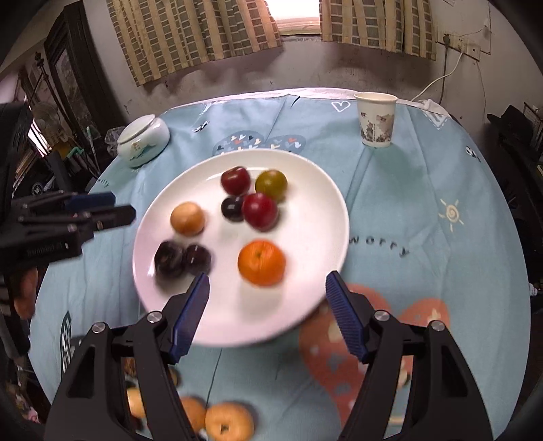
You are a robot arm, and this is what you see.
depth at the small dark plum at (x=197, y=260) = 0.20 m
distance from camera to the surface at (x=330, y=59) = 0.68 m
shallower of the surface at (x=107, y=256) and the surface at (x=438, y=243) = the surface at (x=438, y=243)
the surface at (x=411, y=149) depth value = 0.27 m
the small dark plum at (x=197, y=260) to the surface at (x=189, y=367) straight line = 0.11 m
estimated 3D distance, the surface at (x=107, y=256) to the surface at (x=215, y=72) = 1.02 m
